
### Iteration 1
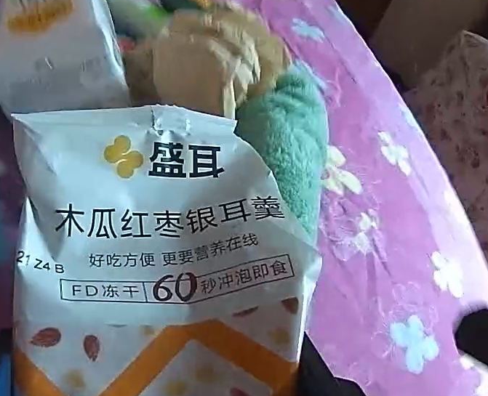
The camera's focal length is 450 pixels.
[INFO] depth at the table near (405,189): 32.6 cm
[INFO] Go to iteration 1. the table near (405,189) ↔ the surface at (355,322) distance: 14.3 cm

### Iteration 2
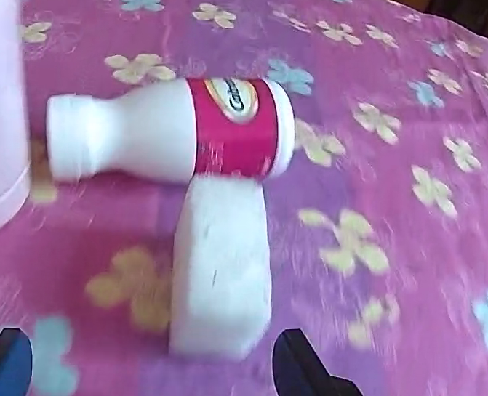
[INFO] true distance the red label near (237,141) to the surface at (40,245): 9.5 cm
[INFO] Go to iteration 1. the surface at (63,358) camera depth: 9.1 cm
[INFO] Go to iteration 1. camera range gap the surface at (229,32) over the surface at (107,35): 2.5 cm
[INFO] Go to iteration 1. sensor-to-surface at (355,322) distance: 21.8 cm
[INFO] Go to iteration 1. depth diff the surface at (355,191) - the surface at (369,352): 7.3 cm
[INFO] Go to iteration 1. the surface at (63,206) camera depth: 11.1 cm
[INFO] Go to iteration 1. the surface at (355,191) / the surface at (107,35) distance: 19.0 cm
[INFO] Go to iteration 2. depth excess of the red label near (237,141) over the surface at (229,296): 4.7 cm
